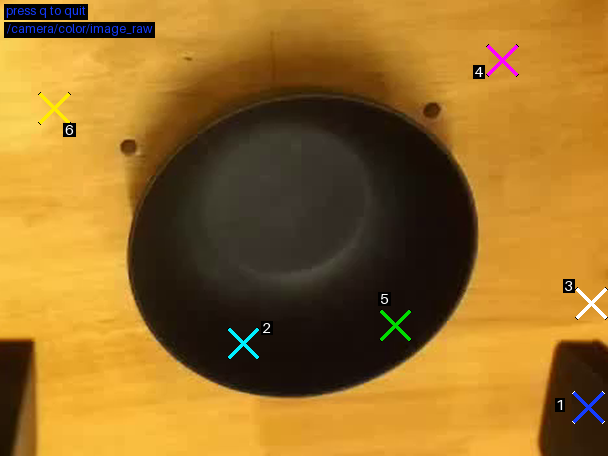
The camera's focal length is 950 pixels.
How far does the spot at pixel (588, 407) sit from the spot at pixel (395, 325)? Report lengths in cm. 37.6
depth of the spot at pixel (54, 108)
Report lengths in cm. 49.5
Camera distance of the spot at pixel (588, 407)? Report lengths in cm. 15.6
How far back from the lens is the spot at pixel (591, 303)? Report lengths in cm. 60.1
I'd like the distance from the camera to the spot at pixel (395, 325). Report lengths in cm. 53.1
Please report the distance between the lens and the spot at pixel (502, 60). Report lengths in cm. 52.1
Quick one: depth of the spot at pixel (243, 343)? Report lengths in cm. 53.7
